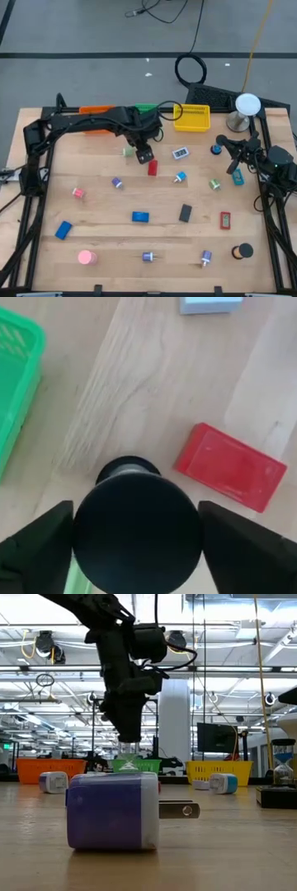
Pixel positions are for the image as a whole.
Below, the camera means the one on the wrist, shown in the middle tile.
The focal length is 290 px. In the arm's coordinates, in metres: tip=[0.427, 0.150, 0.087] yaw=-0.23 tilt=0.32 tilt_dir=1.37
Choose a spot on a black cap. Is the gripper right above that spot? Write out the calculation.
Black cap: pixel (135, 538)
Spot straight below the gripper: (135, 511)
Offset right in the image ≈ -0.002 m
Offset up in the image ≈ -0.006 m
Image right, in the arm's axes = (cos(yaw), sin(yaw)) = (cos(-0.23), sin(-0.23)) = (0.974, -0.228)
Image up, in the arm's axes = (-sin(yaw), cos(yaw)) = (0.228, 0.974)
Move = offset right × image right + offset up × image up = -0.002 × (0.974, -0.228) + (-0.006) × (0.228, 0.974) = (-0.003, -0.005) m
Goal = tip + move = (0.427, 0.150) + (-0.003, -0.005) = (0.424, 0.145) m
Distance to move = √((-0.003)² + (-0.005)²) = 0.006 m
Lined up (within 0.02 m)? 0.006 < 0.02, so yes
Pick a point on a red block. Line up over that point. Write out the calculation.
Red block: pixel (230, 466)
Spot straight below the gripper: (135, 511)
Offset right in the image ≈ 0.064 m
Offset up in the image ≈ 0.013 m
Image right, in the arm's axes = (cos(yaw), sin(yaw)) = (cos(-0.23), sin(-0.23)) = (0.974, -0.228)
Image up, in the arm's axes = (-sin(yaw), cos(yaw)) = (0.228, 0.974)
Move = offset right × image right + offset up × image up = 0.064 × (0.974, -0.228) + 0.013 × (0.228, 0.974) = (0.065, -0.002) m
Goal = tip + move = (0.427, 0.150) + (0.065, -0.002) = (0.492, 0.148) m
Distance to move = √(0.065² + (-0.002)²) = 0.065 m
Lined up already (within 0.02 m)? 0.065 ≥ 0.02, so no
